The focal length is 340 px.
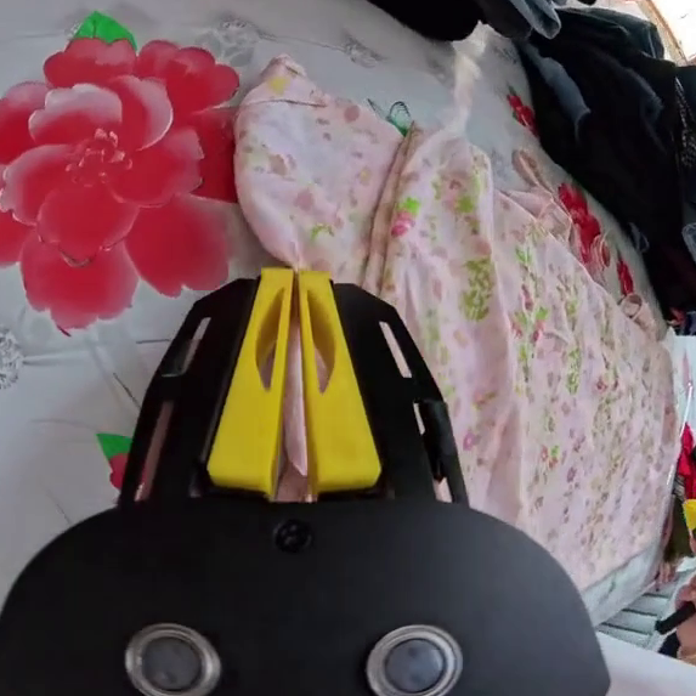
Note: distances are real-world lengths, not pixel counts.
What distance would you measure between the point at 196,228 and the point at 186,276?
3.0 centimetres

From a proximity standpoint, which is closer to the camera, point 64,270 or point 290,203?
point 64,270

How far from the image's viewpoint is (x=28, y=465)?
129 mm

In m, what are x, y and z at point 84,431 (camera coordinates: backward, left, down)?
(-0.147, 0.136, 0.052)

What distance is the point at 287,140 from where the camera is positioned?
20.7 centimetres

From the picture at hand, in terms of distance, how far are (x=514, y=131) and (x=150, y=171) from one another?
0.449m

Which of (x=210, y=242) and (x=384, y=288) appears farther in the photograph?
(x=384, y=288)

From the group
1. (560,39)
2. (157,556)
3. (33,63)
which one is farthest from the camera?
(560,39)

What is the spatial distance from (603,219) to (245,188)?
613 mm

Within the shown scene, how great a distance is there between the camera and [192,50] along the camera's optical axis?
0.173m

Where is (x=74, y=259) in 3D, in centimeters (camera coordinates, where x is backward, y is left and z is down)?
(-14.6, 15.1, -4.2)

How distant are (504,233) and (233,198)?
0.808 feet

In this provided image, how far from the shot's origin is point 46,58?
11.9 cm

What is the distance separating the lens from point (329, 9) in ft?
0.794

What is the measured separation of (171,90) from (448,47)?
389 mm

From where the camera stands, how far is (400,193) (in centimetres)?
23.2

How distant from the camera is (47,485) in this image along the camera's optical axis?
0.134 m

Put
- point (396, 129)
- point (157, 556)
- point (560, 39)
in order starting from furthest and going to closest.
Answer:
point (560, 39) > point (396, 129) > point (157, 556)

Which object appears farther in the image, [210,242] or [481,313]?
[481,313]

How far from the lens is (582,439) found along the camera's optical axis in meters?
0.348

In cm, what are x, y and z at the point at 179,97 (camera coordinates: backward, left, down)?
(-17.1, 11.4, -16.7)

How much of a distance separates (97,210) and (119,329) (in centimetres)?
7.2

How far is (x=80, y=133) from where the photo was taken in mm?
141
